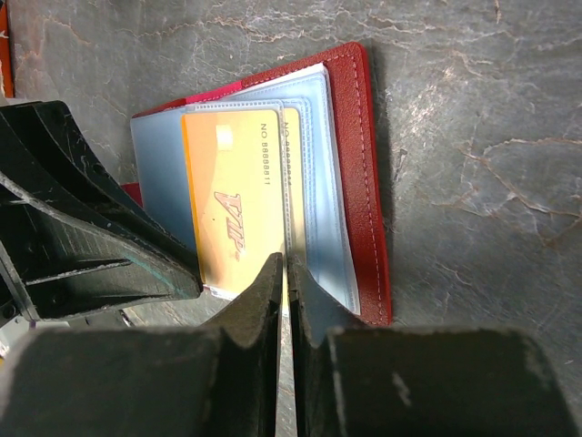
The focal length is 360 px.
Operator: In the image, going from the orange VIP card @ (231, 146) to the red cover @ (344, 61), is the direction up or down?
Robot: Up.
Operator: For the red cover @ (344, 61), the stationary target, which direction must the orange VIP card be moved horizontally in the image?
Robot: Right.
